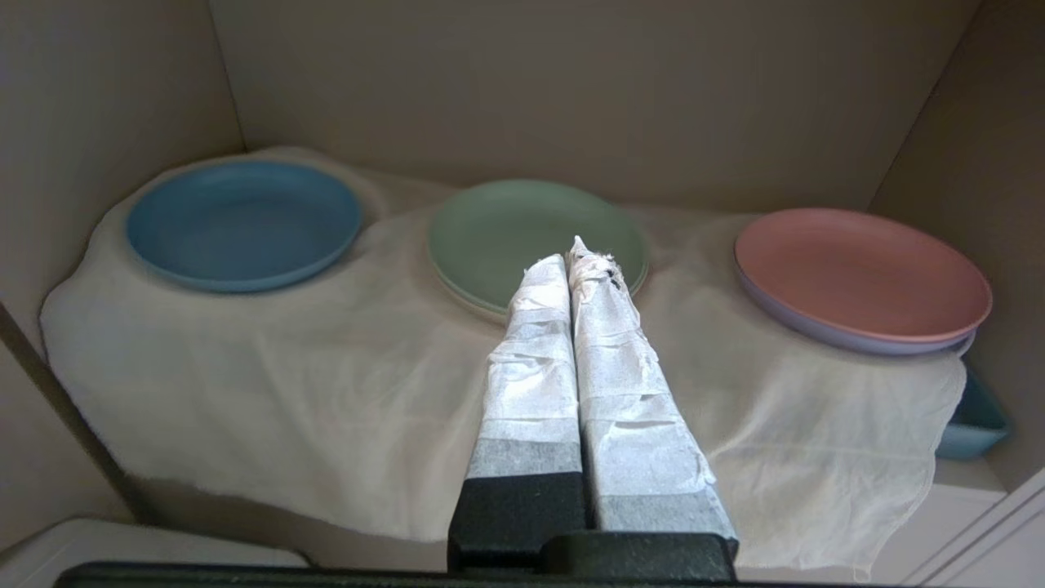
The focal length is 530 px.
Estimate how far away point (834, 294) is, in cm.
45.3
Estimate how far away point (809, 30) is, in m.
0.521
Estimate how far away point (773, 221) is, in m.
0.500
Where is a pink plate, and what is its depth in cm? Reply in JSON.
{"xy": [861, 273], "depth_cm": 47.9}
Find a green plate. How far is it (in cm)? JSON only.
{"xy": [522, 233], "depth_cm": 50.4}
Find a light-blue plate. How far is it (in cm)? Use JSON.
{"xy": [244, 223], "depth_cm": 49.3}
